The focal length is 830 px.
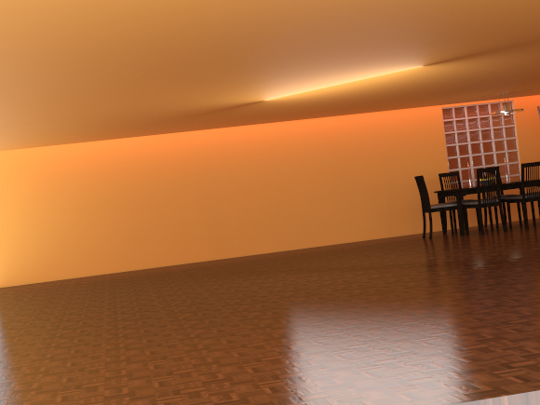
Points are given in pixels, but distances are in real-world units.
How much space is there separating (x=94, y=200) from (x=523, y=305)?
23.7ft

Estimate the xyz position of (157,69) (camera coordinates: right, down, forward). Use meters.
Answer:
(-0.77, -0.91, 5.63)

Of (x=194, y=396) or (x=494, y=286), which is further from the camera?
(x=494, y=286)

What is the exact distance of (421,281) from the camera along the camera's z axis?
20.3 feet

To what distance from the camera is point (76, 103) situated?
268 inches

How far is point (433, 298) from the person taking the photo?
5260 millimetres

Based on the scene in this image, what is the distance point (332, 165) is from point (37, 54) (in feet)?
23.3

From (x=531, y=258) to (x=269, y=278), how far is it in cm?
232

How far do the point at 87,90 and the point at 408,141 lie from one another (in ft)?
20.8

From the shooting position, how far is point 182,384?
3.56 meters

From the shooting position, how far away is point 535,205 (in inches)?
471

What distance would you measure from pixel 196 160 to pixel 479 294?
20.9ft

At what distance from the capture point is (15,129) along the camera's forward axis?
8.12 meters

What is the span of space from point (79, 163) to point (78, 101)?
415 cm

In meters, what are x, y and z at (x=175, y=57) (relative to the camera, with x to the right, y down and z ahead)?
(-0.60, -0.92, 5.26)

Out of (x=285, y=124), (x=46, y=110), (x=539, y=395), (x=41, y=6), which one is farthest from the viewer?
(x=285, y=124)

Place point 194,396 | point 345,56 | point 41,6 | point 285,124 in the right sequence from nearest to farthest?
point 194,396
point 41,6
point 345,56
point 285,124

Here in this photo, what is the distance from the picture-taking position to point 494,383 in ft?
9.82

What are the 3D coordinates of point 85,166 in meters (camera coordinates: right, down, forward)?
(-2.42, -0.48, 10.76)

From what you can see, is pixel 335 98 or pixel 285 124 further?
pixel 285 124

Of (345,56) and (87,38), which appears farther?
(345,56)

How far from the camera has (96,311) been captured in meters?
6.66

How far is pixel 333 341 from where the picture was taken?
4.17 metres
